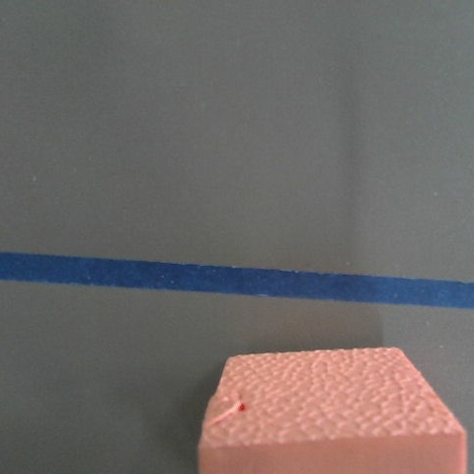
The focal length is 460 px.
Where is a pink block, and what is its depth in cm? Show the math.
Location: (342, 410)
Endpoints: (206, 410), (449, 410)
Span in the image = 449 - 206 = 243 px
Actual span: about 6.0 cm
Distance = focal length * actual span / span in the image = 460 * 6.0 / 243 = 11.4 cm
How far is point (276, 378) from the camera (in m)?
0.13
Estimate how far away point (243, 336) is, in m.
0.16
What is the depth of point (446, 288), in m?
0.17
